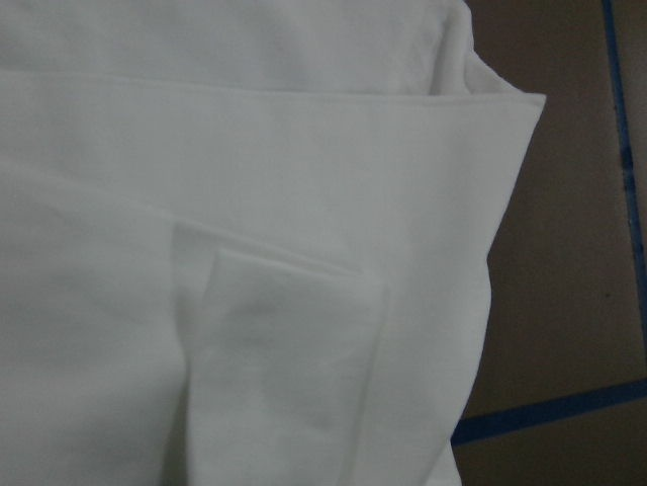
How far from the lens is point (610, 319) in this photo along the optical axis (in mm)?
250

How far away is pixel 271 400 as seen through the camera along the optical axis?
14.5 centimetres

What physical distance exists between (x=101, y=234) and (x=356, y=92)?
0.110 meters

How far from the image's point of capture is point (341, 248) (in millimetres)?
169

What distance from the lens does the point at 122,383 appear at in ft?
0.439

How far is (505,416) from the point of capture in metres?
0.206

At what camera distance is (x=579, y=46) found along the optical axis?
271 mm

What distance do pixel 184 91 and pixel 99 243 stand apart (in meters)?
0.058

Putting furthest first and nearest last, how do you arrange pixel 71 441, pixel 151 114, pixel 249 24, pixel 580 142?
pixel 580 142 → pixel 249 24 → pixel 151 114 → pixel 71 441

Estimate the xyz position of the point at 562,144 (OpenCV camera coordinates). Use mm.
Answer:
(128, -52, 251)

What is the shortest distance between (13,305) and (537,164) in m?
0.231

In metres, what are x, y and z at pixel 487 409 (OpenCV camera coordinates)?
(0.070, 0.073, 0.202)

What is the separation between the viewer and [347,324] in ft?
0.508

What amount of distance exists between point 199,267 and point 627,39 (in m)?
0.308

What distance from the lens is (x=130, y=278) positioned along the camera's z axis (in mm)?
141

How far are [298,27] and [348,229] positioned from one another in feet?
0.264

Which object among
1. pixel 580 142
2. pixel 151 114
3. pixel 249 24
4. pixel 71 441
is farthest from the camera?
pixel 580 142

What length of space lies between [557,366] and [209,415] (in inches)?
6.74

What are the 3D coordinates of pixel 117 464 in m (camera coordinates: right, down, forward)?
(-0.058, 0.062, 0.131)

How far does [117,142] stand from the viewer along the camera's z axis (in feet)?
0.476

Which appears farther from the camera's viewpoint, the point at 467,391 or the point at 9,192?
the point at 467,391

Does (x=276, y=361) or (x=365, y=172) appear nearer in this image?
(x=276, y=361)
